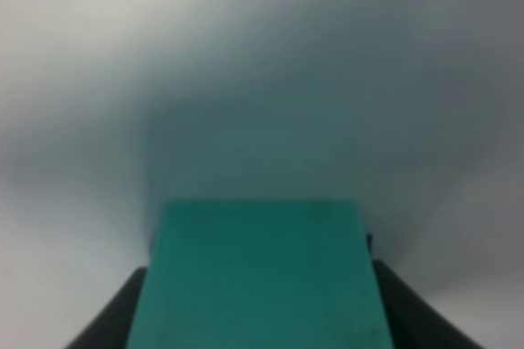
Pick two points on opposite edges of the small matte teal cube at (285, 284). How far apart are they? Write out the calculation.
Real span ≈ 4.2 cm
Edge pixels: (143, 284), (376, 284)
Span in pixels = 376 - 143 = 233 px
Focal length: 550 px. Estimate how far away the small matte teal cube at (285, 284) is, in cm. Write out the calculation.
Distance = focal length × real span / span in pixels = 550 × 4.2 / 233 = 9.9 cm
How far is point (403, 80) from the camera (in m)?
0.103
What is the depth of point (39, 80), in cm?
10.6
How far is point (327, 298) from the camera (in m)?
0.096
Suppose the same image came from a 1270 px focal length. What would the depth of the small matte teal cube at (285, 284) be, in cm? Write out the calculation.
Distance = focal length × real span / span in pixels = 1270 × 4.2 / 233 = 22.9 cm
